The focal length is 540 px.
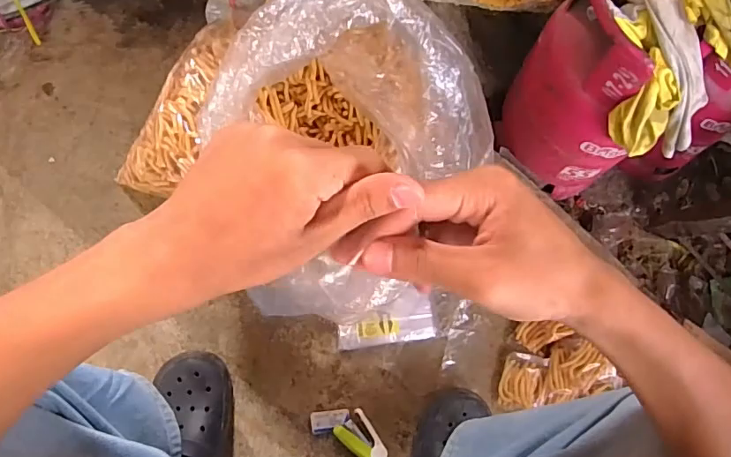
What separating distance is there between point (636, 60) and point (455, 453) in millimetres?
505

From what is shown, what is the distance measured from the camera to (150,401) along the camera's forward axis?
52.3cm

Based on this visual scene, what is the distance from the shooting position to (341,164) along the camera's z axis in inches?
10.03

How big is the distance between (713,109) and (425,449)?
0.656 meters

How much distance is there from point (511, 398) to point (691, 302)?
1.576 feet

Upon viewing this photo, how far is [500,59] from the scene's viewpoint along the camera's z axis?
90.8 cm

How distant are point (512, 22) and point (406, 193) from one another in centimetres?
79.0

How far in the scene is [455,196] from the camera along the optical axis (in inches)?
10.35

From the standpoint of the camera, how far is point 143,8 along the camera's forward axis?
0.902 metres

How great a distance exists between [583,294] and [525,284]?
0.037 m

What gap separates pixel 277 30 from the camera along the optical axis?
1.834 ft

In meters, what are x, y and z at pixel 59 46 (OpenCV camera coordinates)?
(-0.563, -0.345, 0.854)

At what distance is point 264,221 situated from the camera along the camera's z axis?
0.797ft

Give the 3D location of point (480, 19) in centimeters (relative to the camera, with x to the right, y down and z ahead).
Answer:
(21.0, -35.1, 87.0)

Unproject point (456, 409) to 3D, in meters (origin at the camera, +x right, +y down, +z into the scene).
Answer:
(0.131, 0.245, 0.709)

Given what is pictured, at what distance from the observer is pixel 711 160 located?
3.521 feet

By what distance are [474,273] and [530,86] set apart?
1.911ft

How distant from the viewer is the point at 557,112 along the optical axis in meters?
0.719
